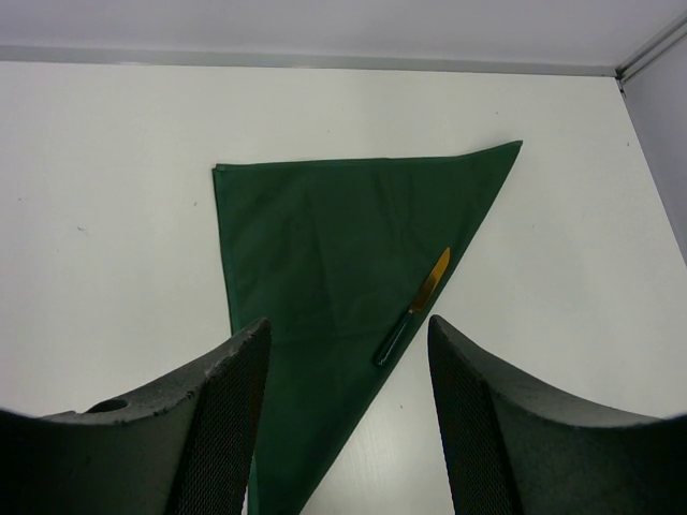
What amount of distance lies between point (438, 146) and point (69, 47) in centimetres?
51.6

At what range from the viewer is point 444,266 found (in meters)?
0.590

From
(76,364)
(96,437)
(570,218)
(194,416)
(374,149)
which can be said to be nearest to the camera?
(96,437)

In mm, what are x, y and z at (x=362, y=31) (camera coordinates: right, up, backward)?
(18, 330, -603)

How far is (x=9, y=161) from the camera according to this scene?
482 millimetres

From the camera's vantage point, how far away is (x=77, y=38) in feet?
1.702

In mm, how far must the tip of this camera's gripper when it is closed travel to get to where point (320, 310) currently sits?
384

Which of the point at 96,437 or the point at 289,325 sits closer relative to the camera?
the point at 96,437

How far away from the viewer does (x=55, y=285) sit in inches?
18.15

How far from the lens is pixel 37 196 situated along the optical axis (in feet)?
1.576

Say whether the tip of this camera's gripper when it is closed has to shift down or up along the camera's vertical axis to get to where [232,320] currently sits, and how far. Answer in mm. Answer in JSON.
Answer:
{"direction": "down", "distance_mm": 53}

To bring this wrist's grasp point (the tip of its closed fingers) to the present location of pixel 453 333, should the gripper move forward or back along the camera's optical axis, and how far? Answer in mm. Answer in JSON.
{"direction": "back", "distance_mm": 29}

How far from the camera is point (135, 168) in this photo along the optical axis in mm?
518

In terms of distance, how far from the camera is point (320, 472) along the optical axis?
1.569 feet

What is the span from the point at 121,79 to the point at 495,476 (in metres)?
0.630

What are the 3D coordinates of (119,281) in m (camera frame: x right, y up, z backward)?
(-0.264, -0.025, -0.480)

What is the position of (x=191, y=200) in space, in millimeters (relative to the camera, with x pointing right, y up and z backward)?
(-198, 75, -526)

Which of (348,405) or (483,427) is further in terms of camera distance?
(348,405)

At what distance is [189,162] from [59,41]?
216 millimetres

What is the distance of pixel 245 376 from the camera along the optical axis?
0.370ft

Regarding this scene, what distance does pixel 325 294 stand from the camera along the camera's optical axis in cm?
53.7

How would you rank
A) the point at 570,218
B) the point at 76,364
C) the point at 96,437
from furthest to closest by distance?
the point at 570,218
the point at 76,364
the point at 96,437

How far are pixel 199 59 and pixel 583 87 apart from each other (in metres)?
0.665

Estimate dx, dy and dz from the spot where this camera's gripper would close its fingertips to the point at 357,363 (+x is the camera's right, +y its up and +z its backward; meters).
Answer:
(0.012, -0.109, -0.374)

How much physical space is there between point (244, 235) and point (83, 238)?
182mm

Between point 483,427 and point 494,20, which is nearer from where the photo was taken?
point 483,427

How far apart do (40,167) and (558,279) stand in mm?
712
